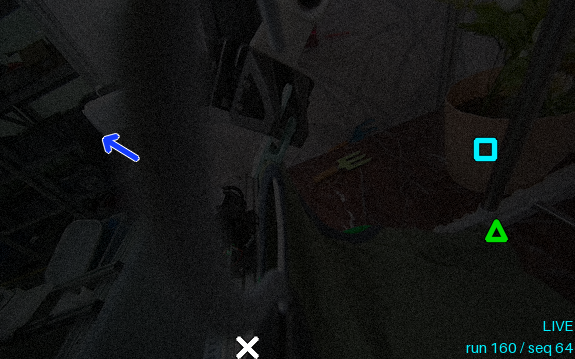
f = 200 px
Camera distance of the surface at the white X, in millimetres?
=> 388 millimetres
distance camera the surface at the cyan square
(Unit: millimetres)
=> 362 millimetres
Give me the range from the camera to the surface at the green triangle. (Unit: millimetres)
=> 371 millimetres
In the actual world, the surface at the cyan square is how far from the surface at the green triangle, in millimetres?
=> 141 millimetres
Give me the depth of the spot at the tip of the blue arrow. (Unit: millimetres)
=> 345 millimetres
